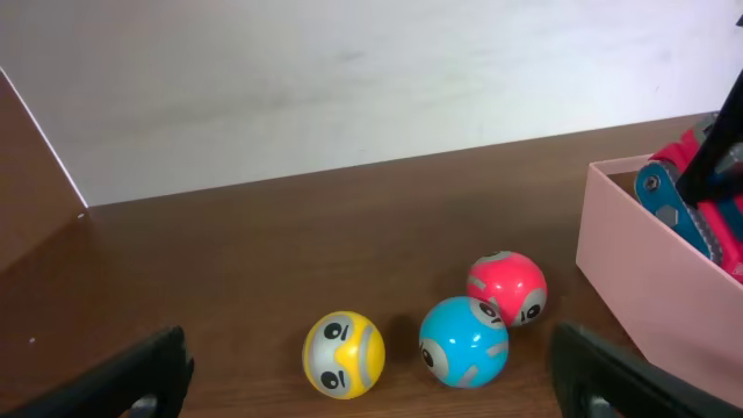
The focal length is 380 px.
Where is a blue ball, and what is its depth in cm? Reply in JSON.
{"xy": [462, 340], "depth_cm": 23.3}
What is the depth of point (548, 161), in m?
0.529
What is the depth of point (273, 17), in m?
0.526
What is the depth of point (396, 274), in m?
0.377
